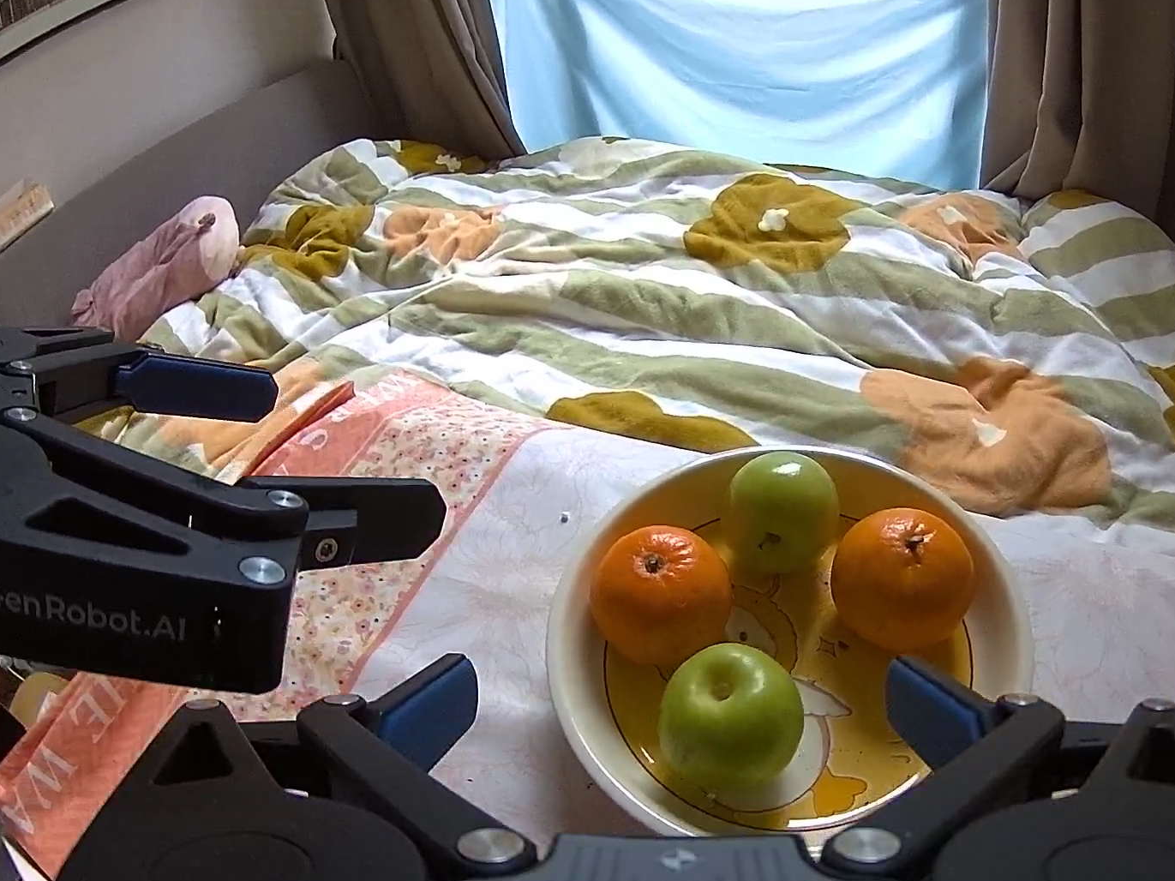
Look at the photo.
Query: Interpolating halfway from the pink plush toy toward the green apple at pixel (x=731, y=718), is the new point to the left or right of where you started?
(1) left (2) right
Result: (2) right
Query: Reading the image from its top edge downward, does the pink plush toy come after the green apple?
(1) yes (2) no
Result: (2) no
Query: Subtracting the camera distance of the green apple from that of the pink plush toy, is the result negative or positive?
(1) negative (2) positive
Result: (2) positive
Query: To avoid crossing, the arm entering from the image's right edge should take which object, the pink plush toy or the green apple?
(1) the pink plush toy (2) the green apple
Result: (2) the green apple
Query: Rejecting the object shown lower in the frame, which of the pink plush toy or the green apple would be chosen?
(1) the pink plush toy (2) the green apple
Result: (1) the pink plush toy
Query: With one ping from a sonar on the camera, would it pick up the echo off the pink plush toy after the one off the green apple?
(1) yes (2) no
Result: (1) yes
